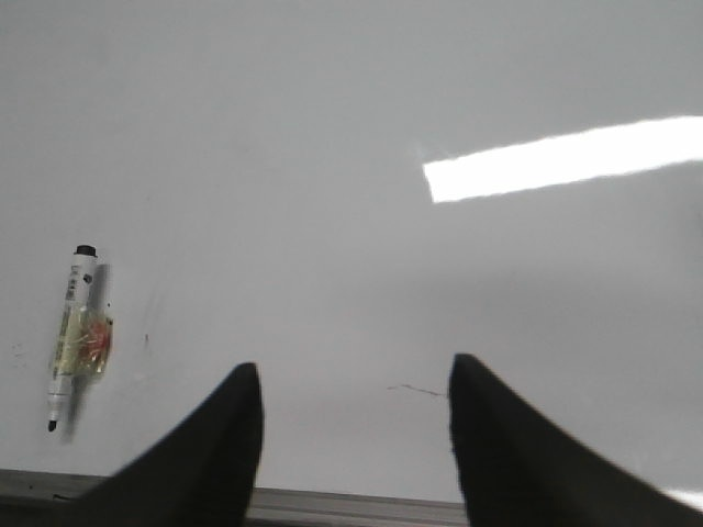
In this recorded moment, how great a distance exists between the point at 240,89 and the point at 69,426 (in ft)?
0.91

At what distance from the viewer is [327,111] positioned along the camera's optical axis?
0.39m

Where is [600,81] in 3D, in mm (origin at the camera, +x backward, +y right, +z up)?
(-327, 147, 103)

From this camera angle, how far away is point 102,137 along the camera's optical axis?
45.5 cm

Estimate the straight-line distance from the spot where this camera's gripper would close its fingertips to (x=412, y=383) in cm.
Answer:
20.9

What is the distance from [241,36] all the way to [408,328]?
0.894 ft

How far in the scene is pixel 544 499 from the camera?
68mm

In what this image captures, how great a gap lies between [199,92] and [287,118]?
0.09 meters

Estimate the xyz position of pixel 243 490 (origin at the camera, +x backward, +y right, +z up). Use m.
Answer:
(-0.101, -0.021, -0.044)

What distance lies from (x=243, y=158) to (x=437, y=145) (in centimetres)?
14.6

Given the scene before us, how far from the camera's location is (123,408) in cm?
37.9

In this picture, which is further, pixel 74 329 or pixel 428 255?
pixel 74 329

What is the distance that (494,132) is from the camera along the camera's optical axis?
34.1 centimetres

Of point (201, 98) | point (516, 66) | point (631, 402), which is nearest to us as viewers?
point (631, 402)

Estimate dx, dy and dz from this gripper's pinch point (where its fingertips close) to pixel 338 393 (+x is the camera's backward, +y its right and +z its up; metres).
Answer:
(-0.214, -0.011, -0.055)

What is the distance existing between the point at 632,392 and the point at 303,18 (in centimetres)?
34.0

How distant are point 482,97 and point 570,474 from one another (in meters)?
0.31

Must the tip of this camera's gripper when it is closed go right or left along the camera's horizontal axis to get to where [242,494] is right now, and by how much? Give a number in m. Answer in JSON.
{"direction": "left", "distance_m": 0.022}

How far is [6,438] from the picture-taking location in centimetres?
40.6

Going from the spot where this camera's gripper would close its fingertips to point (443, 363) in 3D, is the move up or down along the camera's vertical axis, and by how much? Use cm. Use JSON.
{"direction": "down", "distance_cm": 3.4}

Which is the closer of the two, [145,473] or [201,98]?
[145,473]

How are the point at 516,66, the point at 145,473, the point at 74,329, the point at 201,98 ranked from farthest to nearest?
the point at 201,98 > the point at 74,329 > the point at 516,66 > the point at 145,473

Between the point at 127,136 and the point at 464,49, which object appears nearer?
the point at 464,49

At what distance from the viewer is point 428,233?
339 mm

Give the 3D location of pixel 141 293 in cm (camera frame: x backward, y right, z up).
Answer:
(-40.1, -15.9, -3.1)

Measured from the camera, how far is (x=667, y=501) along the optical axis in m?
0.06

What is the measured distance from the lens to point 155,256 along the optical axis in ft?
1.33
